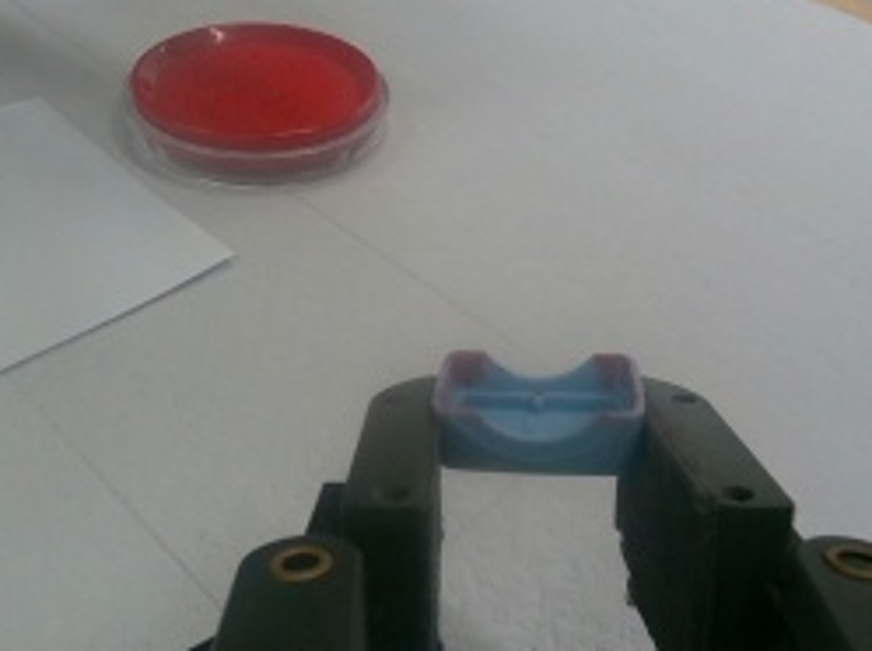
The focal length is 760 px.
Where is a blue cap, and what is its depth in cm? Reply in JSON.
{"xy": [537, 414], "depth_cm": 8.1}
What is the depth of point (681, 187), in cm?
24.4
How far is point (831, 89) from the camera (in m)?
0.308
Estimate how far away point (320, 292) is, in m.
0.193
